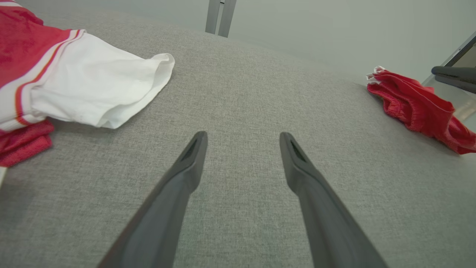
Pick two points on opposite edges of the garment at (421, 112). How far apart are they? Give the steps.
Real size ≈ 7.3 cm
Edge pixels: (413, 131), (433, 90)
Size in the image = √((433 - 413)² + (131 - 90)²) = 46 px
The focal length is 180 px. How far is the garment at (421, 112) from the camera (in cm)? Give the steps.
Depth = focal length × real size / size in the image = 180 × 7.3 / 46 = 28.6 cm
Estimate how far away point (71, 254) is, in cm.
9.6
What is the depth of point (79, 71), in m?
0.173
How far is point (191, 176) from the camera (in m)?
0.080
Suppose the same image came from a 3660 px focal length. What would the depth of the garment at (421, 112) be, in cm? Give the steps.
Depth = focal length × real size / size in the image = 3660 × 7.3 / 46 = 580.8 cm
